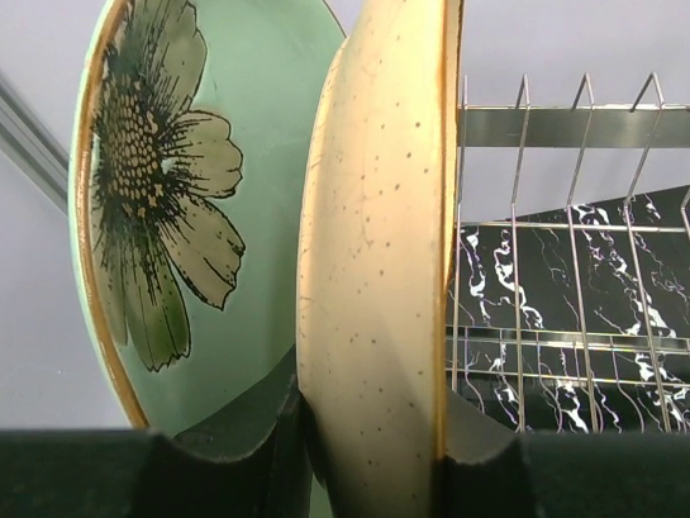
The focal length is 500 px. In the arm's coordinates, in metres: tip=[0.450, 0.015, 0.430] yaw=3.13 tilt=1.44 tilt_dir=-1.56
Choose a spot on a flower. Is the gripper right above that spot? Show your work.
Flower: at (171, 193)
Spot straight below the gripper: (356, 349)
Error right in the picture ≈ -0.042 m
Error up in the picture ≈ 0.023 m
Picture right, in the arm's axes = (cos(yaw), sin(yaw)) = (cos(3.13), sin(3.13)) = (-1.000, 0.012)
Picture up, in the arm's axes = (-sin(yaw), cos(yaw)) = (-0.012, -1.000)
Move = error right × picture right + error up × picture up = -0.042 × (-1.000, 0.012) + 0.023 × (-0.012, -1.000) = (0.042, -0.024) m
New position = tip + move = (0.450, 0.015) + (0.042, -0.024) = (0.492, -0.009) m
Length of the move = √(0.042² + (-0.024)²) = 0.048 m
Lined up (within 0.02 m)? 0.048 ≥ 0.02, so no
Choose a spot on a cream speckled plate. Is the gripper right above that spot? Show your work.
Cream speckled plate: at (380, 231)
Spot straight below the gripper: (356, 349)
Error right in the picture ≈ 0.014 m
Error up in the picture ≈ -0.016 m (measured in the arm's xy plane; from this camera angle, the point appears above the landing spot)
Picture right, in the arm's axes = (cos(yaw), sin(yaw)) = (cos(3.13), sin(3.13)) = (-1.000, 0.012)
Picture up, in the arm's axes = (-sin(yaw), cos(yaw)) = (-0.012, -1.000)
Move = error right × picture right + error up × picture up = 0.014 × (-1.000, 0.012) + (-0.016) × (-0.012, -1.000) = (-0.014, 0.016) m
New position = tip + move = (0.450, 0.015) + (-0.014, 0.016) = (0.436, 0.031) m
Length of the move = √((-0.014)² + 0.016²) = 0.021 m
Lined up (within 0.02 m)? 0.021 ≥ 0.02, so no
